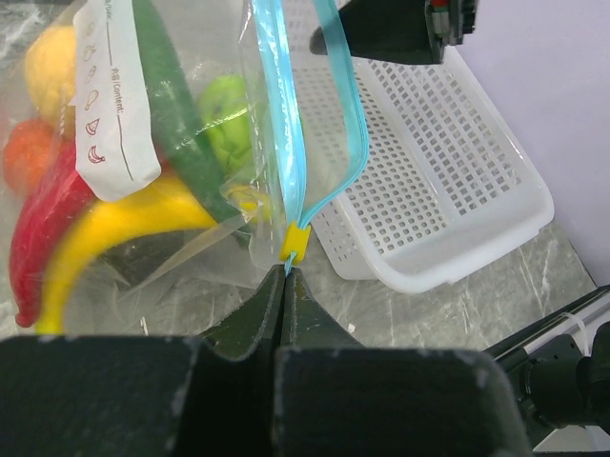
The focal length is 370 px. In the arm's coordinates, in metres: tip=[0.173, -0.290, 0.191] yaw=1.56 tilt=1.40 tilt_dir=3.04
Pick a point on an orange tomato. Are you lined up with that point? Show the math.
Orange tomato: at (32, 148)
Spot straight below the gripper: (288, 275)
Offset right in the picture ≈ -0.113 m
Offset up in the picture ≈ 0.062 m
Picture right, in the arm's axes = (cos(yaw), sin(yaw)) = (cos(1.56), sin(1.56)) = (0.011, 1.000)
Picture up, in the arm's axes = (-sin(yaw), cos(yaw)) = (-1.000, 0.011)
Move = offset right × picture right + offset up × picture up = -0.113 × (0.011, 1.000) + 0.062 × (-1.000, 0.011) = (-0.063, -0.112) m
Target = tip + move = (0.173, -0.290) + (-0.063, -0.112) = (0.110, -0.402) m
Distance to move = √((-0.063)² + (-0.112)²) = 0.129 m
Lined up (within 0.02 m)? 0.129 ≥ 0.02, so no
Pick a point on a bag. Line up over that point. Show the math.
Bag: at (159, 161)
Spot straight below the gripper: (288, 275)
Offset right in the picture ≈ -0.056 m
Offset up in the picture ≈ 0.045 m
Picture right, in the arm's axes = (cos(yaw), sin(yaw)) = (cos(1.56), sin(1.56)) = (0.011, 1.000)
Picture up, in the arm's axes = (-sin(yaw), cos(yaw)) = (-1.000, 0.011)
Move = offset right × picture right + offset up × picture up = -0.056 × (0.011, 1.000) + 0.045 × (-1.000, 0.011) = (-0.046, -0.056) m
Target = tip + move = (0.173, -0.290) + (-0.046, -0.056) = (0.127, -0.346) m
Distance to move = √((-0.046)² + (-0.056)²) = 0.072 m
Lined up before moving (within 0.02 m)? 0.072 ≥ 0.02, so no
